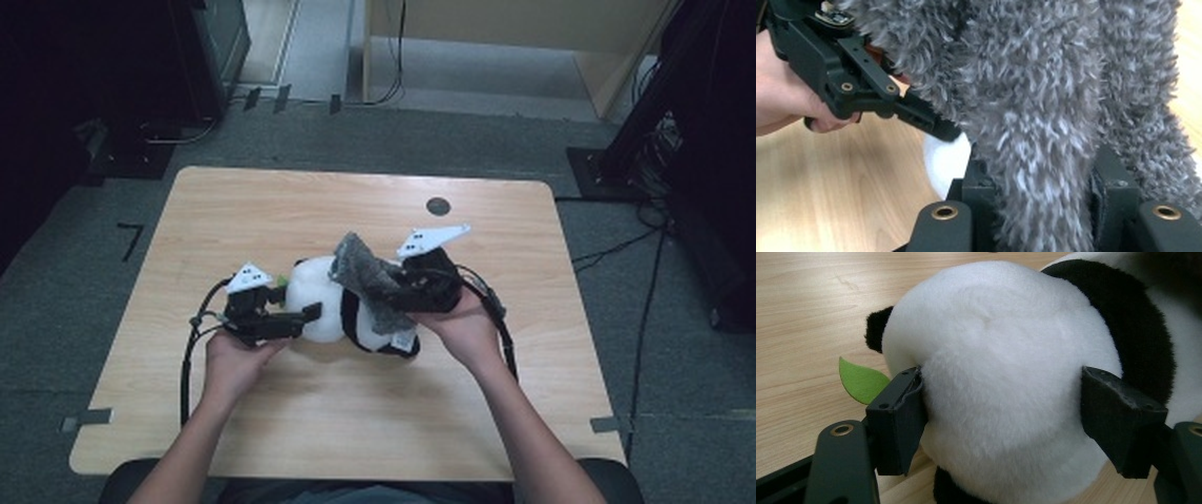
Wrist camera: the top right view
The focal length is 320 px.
Question: How far is the cloth located at [1045, 113] from me, looking through this camera? Answer in cm.
Answer: About 7.6 cm

Question: What's the distance from my viewpoint to the spot at pixel [783, 8]? Answer in cm.
Answer: About 18.5 cm

Question: How far off is the spot at pixel [1154, 220] from whoever took this picture? Answer in cm.
Answer: About 6.4 cm

Question: State how much farther from the camera the spot at pixel [805, 40] is than the spot at pixel [1100, 144]. Answer in cm.
Answer: About 8.5 cm

Question: So how far is the cloth located at [1045, 113] from the spot at pixel [783, 8]? Answer in cm.
Answer: About 17.2 cm

Question: depth of the spot at pixel [1195, 85]
Answer in cm.
Answer: About 28.3 cm

Question: distance from camera to the spot at pixel [1019, 70]? Answer in cm.
Answer: About 7.8 cm

Question: I'd like the distance from the camera to the spot at pixel [1087, 163]. Answer in cm.
Answer: About 7.6 cm

